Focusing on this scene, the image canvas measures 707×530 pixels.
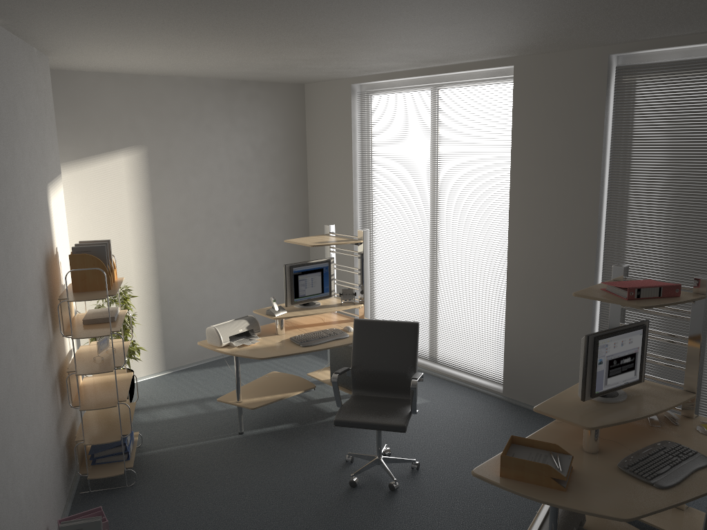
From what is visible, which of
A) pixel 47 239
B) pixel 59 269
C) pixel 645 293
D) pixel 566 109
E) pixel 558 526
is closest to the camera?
pixel 558 526

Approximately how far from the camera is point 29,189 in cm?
369

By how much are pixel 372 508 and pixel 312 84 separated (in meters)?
4.74

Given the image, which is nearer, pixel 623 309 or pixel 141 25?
pixel 141 25

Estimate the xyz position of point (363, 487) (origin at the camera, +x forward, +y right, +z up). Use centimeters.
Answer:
(422, 7, -154)

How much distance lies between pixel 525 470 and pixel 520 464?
39 millimetres

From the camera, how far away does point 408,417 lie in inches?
160

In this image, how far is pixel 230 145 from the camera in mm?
6526

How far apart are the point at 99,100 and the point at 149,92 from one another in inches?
19.4

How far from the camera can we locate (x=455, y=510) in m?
3.95

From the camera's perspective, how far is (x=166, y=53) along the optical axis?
14.6ft

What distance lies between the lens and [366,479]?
14.2 ft

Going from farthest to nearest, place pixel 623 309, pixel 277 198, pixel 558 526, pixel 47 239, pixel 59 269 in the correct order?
pixel 277 198 > pixel 59 269 > pixel 47 239 > pixel 623 309 > pixel 558 526

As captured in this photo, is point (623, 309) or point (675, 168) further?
point (675, 168)

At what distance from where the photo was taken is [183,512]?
3.97 m

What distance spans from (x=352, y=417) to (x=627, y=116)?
294cm

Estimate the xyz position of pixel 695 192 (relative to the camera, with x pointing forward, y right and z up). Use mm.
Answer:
(4220, 2358, 497)

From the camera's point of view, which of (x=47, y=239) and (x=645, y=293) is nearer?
(x=645, y=293)

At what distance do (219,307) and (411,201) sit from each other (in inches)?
93.7

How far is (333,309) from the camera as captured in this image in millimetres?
5393

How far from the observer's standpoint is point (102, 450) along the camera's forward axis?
4.31 meters

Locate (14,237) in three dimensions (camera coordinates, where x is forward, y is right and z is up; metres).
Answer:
(3.30, -1.83, 0.15)

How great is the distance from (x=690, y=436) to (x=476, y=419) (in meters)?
2.06
